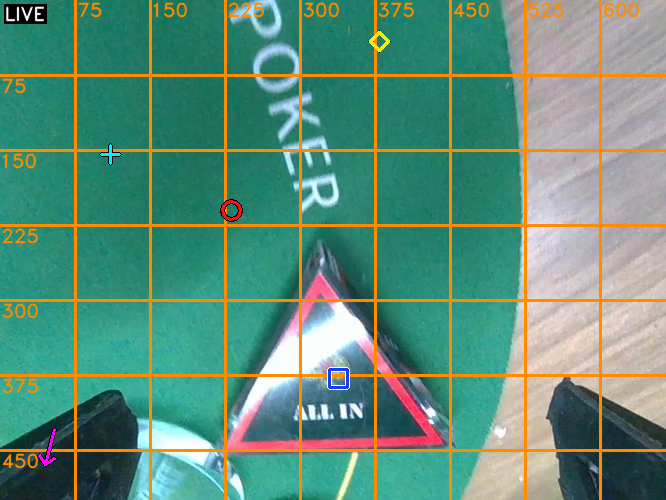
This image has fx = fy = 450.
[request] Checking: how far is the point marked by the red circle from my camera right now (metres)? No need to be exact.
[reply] Approx. 0.11 m
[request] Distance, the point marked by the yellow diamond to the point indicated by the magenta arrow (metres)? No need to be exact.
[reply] Approx. 0.10 m
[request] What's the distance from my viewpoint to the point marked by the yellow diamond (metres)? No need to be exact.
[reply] Approx. 0.10 m
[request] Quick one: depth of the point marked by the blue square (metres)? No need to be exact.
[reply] Approx. 0.11 m
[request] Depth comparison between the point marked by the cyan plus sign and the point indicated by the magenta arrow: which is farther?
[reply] The point marked by the cyan plus sign
